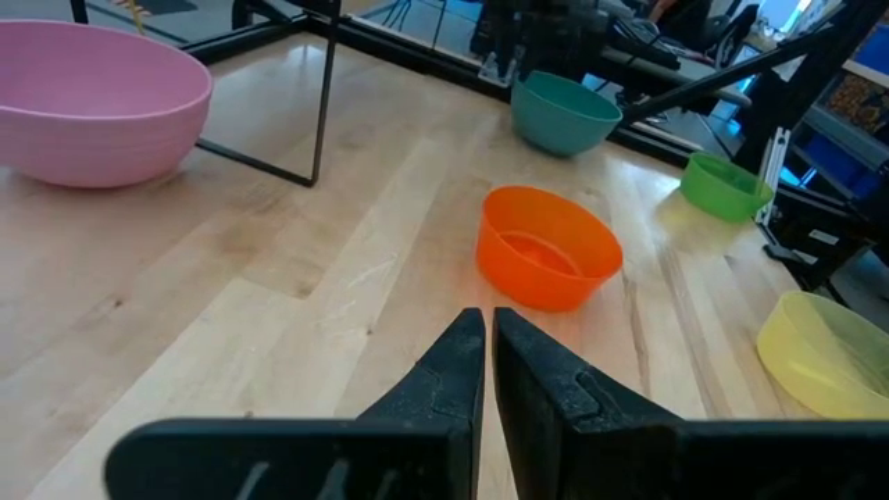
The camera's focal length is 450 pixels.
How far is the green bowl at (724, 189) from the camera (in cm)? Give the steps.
Actual size: about 10.7 cm
Opposite edges: (686, 170), (760, 209)
Size in the image = sqrt((760 - 686)^2 + (209 - 170)^2) = 84 px
Depth = focal length * actual size / size in the image = 450 * 10.7 / 84 = 57.3 cm
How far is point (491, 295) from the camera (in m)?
0.331
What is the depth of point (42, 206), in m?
0.269
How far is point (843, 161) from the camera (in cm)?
287.6
